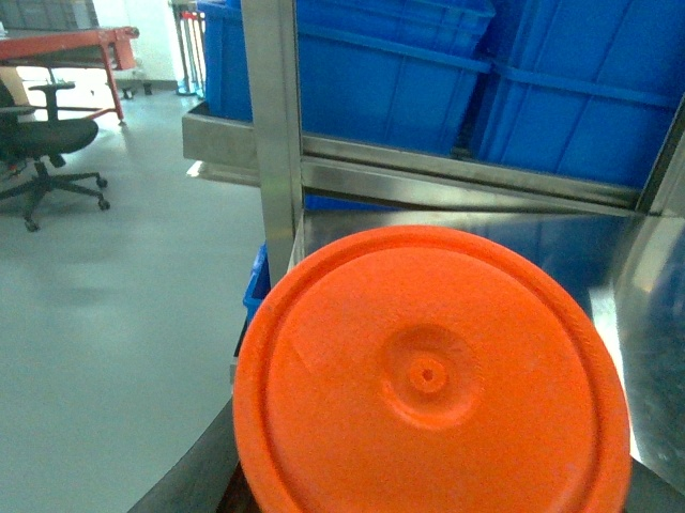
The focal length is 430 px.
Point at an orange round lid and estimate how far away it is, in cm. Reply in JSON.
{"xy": [422, 373], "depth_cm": 6.5}
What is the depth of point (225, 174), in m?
0.729
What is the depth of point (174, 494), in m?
0.061
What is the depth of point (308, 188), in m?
0.706
